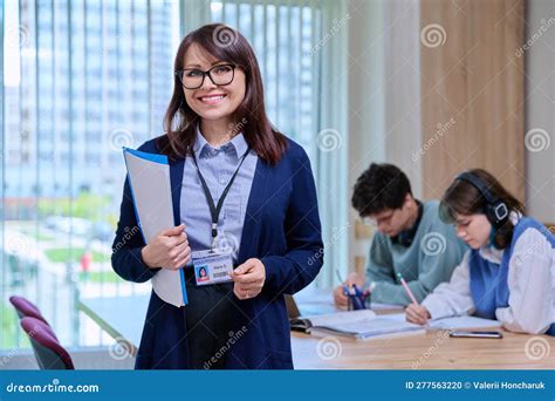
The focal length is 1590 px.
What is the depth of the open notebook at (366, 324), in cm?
412.8
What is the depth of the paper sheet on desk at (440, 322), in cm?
421.6
